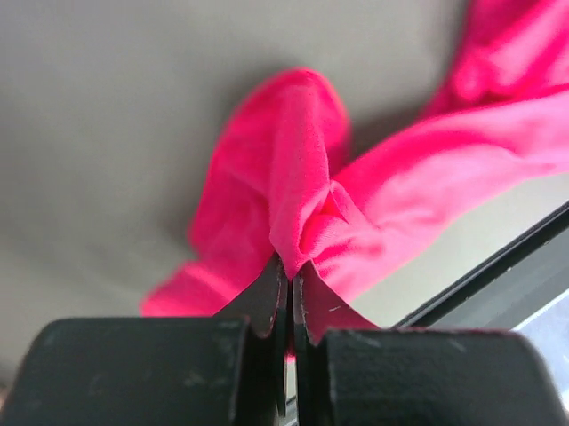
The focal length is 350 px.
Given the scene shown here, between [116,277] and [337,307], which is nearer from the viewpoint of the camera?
[337,307]

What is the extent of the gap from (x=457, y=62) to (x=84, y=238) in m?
0.27

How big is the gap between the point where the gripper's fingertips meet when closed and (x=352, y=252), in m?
0.08

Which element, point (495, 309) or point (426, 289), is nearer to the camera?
point (426, 289)

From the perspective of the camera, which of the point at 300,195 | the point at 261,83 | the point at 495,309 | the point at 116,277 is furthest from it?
the point at 495,309

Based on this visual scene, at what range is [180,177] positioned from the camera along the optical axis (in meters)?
0.21

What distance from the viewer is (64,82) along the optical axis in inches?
6.54

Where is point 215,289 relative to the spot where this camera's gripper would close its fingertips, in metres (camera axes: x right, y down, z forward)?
(-0.045, 0.027, 0.059)

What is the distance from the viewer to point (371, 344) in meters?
0.03

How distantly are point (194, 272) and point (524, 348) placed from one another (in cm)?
20.4

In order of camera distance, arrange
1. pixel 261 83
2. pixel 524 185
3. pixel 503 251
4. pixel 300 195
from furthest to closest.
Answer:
pixel 503 251 → pixel 524 185 → pixel 261 83 → pixel 300 195

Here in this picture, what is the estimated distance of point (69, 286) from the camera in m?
0.22

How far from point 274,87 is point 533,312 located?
463mm

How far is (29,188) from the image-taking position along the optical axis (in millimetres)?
183

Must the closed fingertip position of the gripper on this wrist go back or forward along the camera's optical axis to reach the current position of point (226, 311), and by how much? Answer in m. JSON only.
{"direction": "back", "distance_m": 0.067}

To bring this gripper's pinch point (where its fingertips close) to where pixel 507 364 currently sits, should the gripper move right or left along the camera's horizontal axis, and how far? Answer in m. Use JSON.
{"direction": "right", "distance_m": 0.019}

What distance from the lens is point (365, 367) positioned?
0.03m

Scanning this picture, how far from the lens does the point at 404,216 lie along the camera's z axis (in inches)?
9.61

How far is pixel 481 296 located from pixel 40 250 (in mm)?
422

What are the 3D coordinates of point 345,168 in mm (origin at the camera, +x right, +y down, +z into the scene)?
(36, -29, 221)

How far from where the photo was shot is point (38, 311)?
0.22 meters

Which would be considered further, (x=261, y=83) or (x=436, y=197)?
(x=436, y=197)

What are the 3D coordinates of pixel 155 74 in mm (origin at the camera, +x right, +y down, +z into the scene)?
(-69, -72, 178)

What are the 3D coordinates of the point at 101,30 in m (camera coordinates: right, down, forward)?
(-0.088, -0.086, 0.162)

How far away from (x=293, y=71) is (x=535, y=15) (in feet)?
0.50

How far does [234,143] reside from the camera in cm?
20.4

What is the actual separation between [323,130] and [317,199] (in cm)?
7.7
